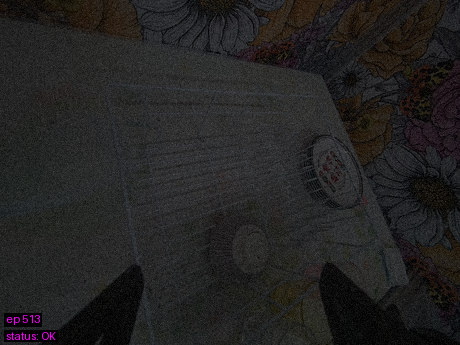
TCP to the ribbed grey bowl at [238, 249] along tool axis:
15.2 cm
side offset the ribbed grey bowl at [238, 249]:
right 1.2 cm
